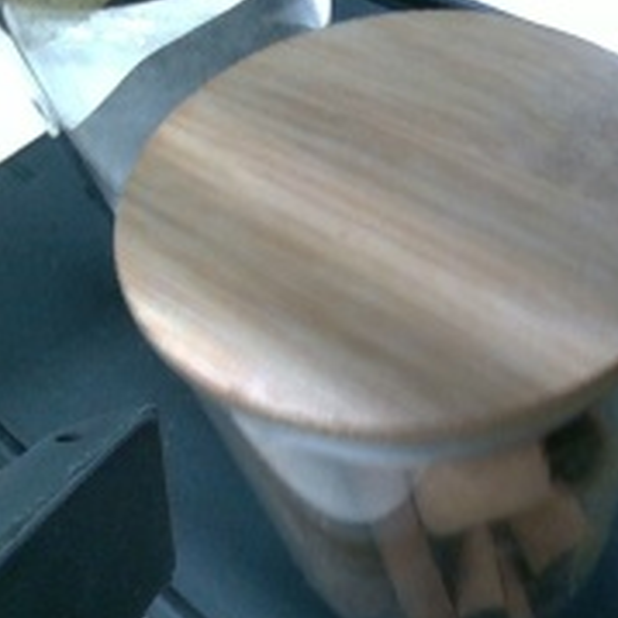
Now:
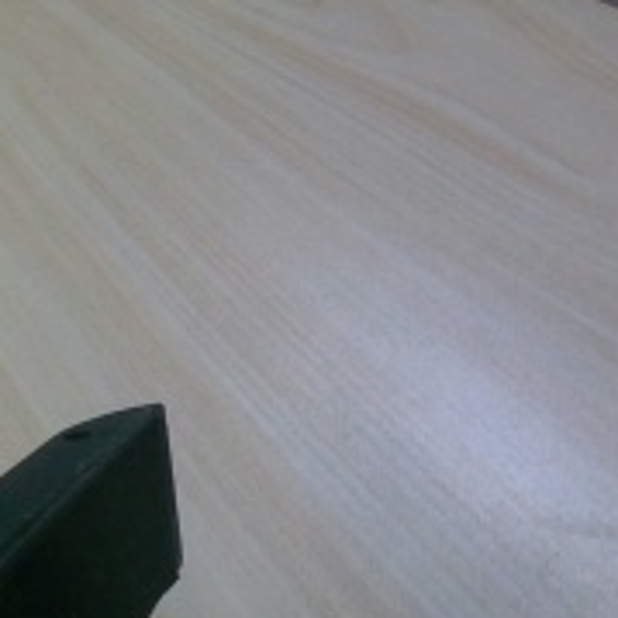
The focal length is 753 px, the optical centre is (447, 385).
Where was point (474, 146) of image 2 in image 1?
out of view
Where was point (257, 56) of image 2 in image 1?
out of view
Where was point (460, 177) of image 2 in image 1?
out of view
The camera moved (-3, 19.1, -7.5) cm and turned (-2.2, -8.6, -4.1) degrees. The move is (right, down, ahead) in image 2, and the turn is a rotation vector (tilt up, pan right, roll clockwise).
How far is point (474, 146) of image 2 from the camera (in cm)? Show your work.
In image 1: out of view, so can't triangulate
Depth ≈ 18.0 cm
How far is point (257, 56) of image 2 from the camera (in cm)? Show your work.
In image 1: out of view, so can't triangulate
Depth ≈ 21.5 cm
